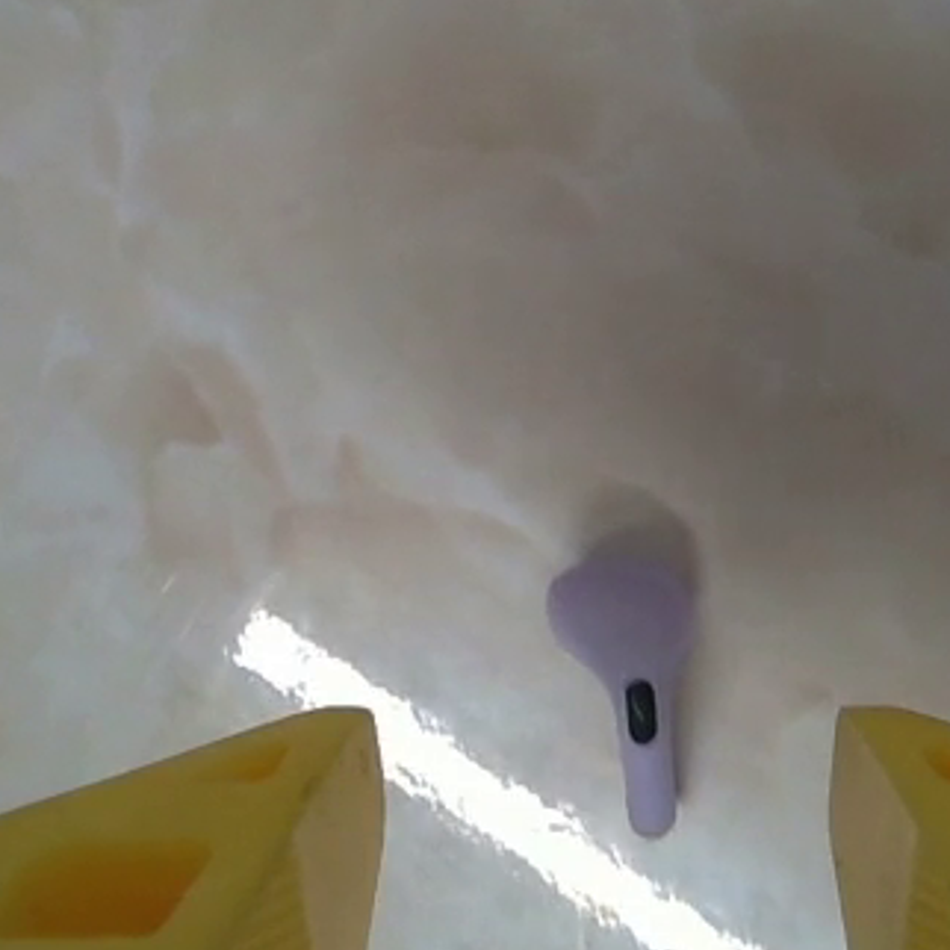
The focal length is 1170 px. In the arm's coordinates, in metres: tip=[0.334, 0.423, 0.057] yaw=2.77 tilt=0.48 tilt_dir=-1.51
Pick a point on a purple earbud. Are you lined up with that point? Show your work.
Purple earbud: pixel (626, 644)
Going straight down, the gripper lands at: (680, 624)
Error right in the image ≈ -0.007 m
Error up in the image ≈ -0.003 m
Image right, in the arm's axes = (cos(yaw), sin(yaw)) = (cos(2.77), sin(2.77)) = (-0.932, 0.363)
Image up, in the arm's axes = (-sin(yaw), cos(yaw)) = (-0.363, -0.932)
Move = error right × image right + error up × image up = -0.007 × (-0.932, 0.363) + (-0.003) × (-0.363, -0.932) = (0.008, 0.000) m
Goal = tip + move = (0.334, 0.423) + (0.008, 0.000) = (0.342, 0.423) m
Distance to move = √(0.008² + 0.000²) = 0.008 m
Lined up (within 0.02 m)? 0.008 < 0.02, so yes
